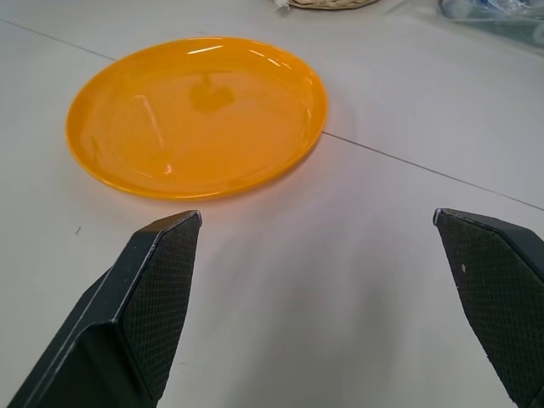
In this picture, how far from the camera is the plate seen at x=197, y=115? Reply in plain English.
The camera is separated from the plate seen at x=197, y=115 by 29.4 centimetres.
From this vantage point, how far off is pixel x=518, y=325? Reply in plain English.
The depth of pixel x=518, y=325 is 6.8 centimetres.
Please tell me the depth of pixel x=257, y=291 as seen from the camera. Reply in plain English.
The distance between the camera and pixel x=257, y=291 comes out to 19.1 centimetres.
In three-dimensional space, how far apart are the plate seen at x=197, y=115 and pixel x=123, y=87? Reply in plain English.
From the plate seen at x=197, y=115 to pixel x=123, y=87 it is 7.9 centimetres.
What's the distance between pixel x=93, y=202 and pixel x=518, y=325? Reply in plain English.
The Euclidean distance from pixel x=93, y=202 to pixel x=518, y=325 measures 23.9 centimetres.
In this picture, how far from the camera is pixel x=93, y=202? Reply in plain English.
Pixel x=93, y=202 appears at a camera distance of 23.2 centimetres.
